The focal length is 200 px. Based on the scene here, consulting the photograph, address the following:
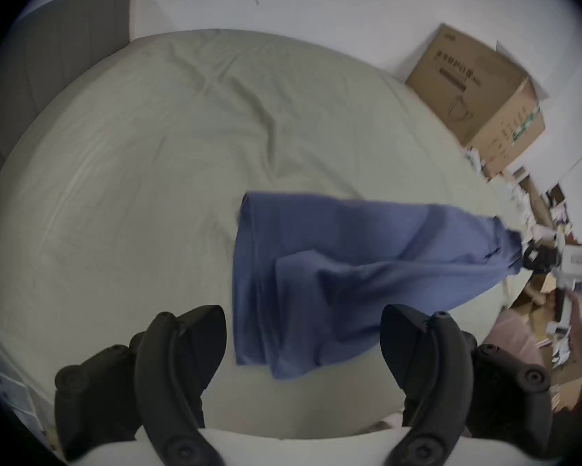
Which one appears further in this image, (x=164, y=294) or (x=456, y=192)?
(x=456, y=192)

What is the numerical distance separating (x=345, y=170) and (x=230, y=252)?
0.173 m

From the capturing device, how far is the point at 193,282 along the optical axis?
141mm

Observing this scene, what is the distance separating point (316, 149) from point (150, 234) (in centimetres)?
21.4

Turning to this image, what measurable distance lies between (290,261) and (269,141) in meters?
0.152

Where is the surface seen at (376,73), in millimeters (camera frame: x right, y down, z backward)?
(371, -706, -622)

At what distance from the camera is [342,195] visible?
0.217m

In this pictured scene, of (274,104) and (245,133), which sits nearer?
(245,133)

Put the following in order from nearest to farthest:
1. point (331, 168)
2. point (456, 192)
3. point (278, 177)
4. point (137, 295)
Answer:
point (137, 295) → point (278, 177) → point (331, 168) → point (456, 192)

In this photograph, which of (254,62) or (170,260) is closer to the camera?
(170,260)

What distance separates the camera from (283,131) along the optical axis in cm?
23.8

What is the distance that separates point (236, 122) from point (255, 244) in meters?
0.171

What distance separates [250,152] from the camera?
0.208m

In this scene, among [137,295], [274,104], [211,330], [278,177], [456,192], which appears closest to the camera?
[211,330]

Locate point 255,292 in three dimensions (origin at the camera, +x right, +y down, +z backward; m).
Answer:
(-0.028, 0.047, -0.150)

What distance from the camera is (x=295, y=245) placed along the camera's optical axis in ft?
0.562

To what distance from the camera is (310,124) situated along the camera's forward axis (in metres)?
0.261

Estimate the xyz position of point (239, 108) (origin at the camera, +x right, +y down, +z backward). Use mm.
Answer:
(-77, -177, -239)

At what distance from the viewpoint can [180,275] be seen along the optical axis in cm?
14.0

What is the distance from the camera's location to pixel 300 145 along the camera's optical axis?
0.766 ft

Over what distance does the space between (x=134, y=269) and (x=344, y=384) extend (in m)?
0.203

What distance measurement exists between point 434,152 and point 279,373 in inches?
21.23

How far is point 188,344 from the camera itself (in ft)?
0.226
